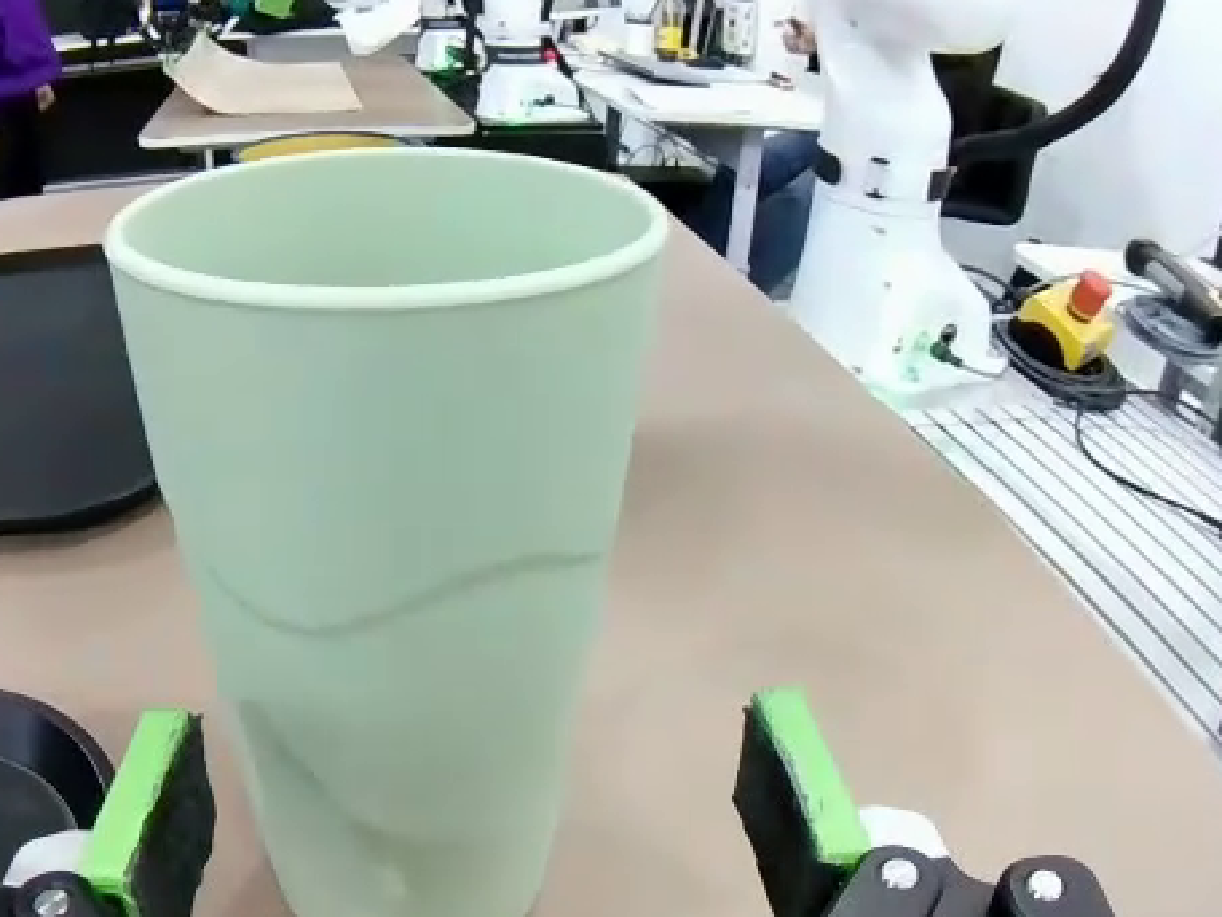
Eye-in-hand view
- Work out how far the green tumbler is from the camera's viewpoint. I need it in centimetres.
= 12.5
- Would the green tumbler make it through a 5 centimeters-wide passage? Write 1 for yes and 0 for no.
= 0
